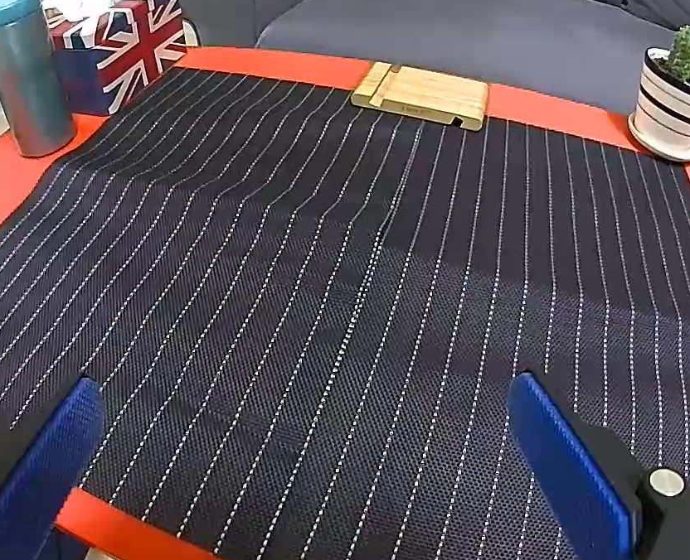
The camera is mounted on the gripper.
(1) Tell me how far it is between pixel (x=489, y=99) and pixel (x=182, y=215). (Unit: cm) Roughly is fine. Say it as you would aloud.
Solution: thirty-four centimetres
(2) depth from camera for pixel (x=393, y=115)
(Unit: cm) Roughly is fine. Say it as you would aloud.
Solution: forty-seven centimetres
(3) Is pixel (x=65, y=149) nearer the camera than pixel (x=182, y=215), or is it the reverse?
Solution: pixel (x=182, y=215)
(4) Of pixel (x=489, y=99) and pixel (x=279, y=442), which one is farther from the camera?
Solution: pixel (x=489, y=99)
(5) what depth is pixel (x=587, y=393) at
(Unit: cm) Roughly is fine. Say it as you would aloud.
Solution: twenty-seven centimetres
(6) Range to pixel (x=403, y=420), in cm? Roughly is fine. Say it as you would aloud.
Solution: twenty-seven centimetres
